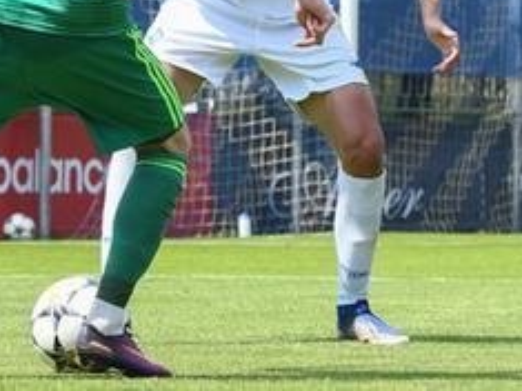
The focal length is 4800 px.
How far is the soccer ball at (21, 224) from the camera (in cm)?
4775.0
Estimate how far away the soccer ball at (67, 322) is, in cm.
1453.5
